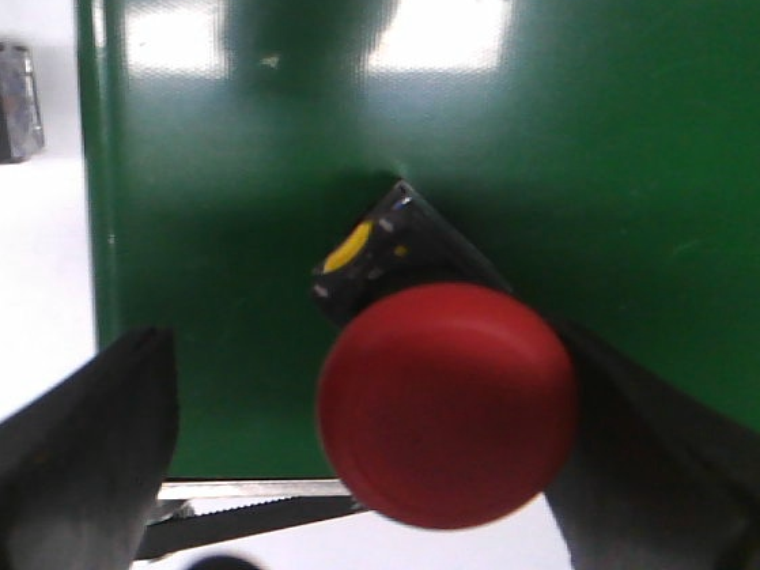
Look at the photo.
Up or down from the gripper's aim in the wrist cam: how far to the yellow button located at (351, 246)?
Up 0.016 metres
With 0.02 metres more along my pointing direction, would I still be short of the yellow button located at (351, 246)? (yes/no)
Yes
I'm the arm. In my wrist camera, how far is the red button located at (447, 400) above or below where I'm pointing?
Up 0.012 metres
